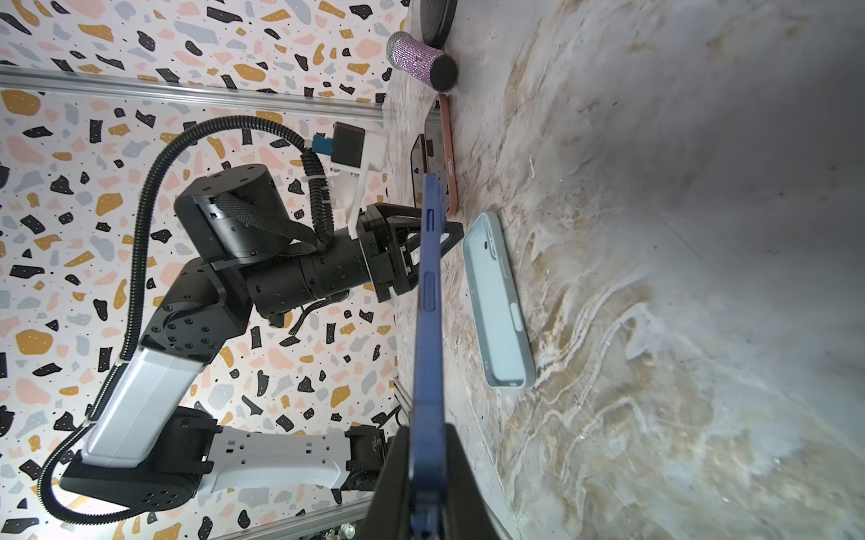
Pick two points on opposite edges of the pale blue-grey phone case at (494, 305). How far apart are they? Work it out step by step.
Actual size ≈ 15.6 cm
Edge pixels: (475, 221), (513, 387)
Size in pixels = sqrt((513 - 475)^2 + (387 - 221)^2) = 170 px
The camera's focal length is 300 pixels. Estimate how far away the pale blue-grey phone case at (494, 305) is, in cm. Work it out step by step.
Distance from the camera = focal length * actual size / size in pixels = 300 * 15.6 / 170 = 27.5 cm
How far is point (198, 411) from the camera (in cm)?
41.2
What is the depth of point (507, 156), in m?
0.263
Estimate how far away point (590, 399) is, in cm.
18.8
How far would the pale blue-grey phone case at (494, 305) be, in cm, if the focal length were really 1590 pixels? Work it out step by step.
Distance from the camera = focal length * actual size / size in pixels = 1590 * 15.6 / 170 = 145.9 cm
